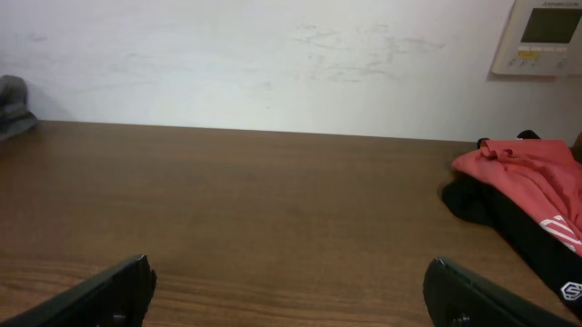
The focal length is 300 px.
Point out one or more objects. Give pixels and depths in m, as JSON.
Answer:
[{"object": "small white control panel", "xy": [544, 36], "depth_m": 0.486}, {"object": "plain white wall", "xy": [272, 63], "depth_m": 0.566}]

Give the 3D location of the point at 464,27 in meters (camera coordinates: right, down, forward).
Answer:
(0.307, -0.236, 0.511)

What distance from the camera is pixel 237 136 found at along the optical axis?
0.601 metres

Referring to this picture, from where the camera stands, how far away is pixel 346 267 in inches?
12.35

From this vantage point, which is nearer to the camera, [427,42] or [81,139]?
[427,42]

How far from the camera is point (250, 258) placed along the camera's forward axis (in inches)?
12.63

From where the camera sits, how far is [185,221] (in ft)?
1.224

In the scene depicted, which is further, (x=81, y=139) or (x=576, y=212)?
(x=81, y=139)

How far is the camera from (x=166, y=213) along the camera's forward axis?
38.5cm

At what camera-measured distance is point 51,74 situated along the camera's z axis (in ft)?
1.995

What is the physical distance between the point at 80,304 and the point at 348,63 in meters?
0.562

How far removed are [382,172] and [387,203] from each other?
8.8cm

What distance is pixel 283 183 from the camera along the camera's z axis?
45.5 cm

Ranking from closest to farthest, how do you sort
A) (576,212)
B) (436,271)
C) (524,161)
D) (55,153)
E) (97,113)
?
(436,271) < (576,212) < (524,161) < (55,153) < (97,113)

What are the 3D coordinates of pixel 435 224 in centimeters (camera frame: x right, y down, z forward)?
(18.9, 8.0, 37.7)

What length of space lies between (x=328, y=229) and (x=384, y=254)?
7.0 cm

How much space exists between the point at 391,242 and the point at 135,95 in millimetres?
571

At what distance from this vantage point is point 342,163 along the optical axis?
20.27 inches
